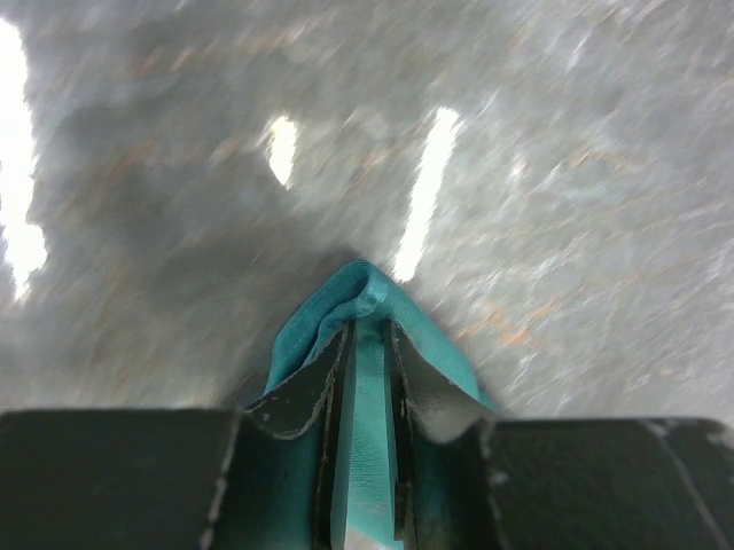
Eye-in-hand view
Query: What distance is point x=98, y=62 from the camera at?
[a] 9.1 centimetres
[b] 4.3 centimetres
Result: a
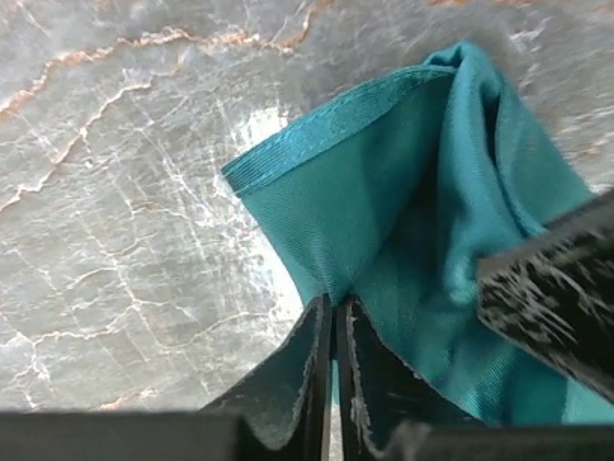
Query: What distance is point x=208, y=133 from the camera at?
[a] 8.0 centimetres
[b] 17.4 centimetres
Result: b
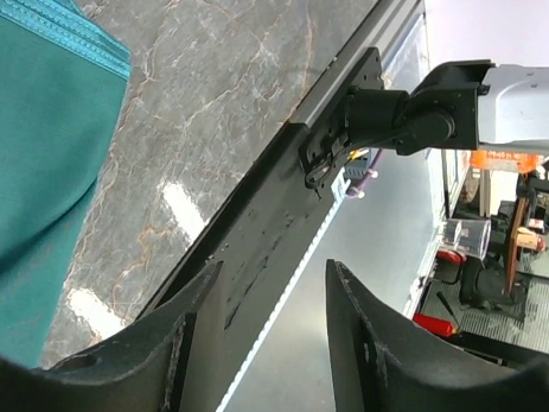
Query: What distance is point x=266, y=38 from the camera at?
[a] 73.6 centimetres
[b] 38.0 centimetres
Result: b
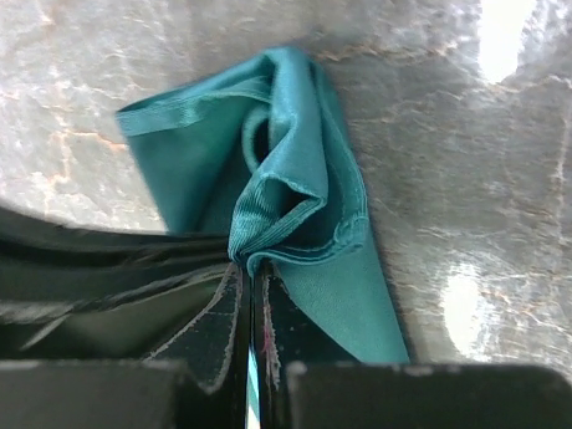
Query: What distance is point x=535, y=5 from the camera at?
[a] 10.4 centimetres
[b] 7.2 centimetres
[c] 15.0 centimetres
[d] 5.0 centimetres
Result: a
